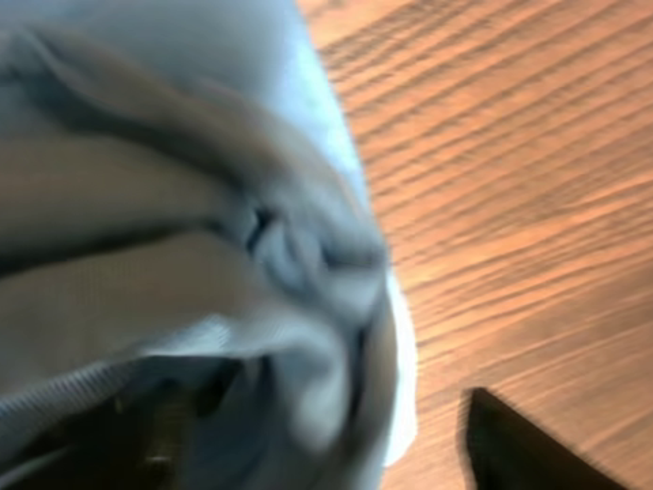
Q: Is the separation between the point at (387, 200) and the camera under 25 cm?
A: Yes
Q: Does the point at (129, 46) fall at a range of less than 18 cm from the camera?
A: Yes
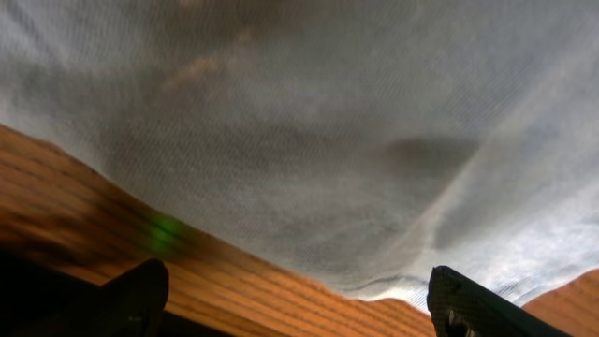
Q: Is the separation between the point at (437, 200) and the camera under 5.2 cm?
A: No
Q: Does the point at (221, 230) fall at a range of less than 4 cm from the camera?
A: No
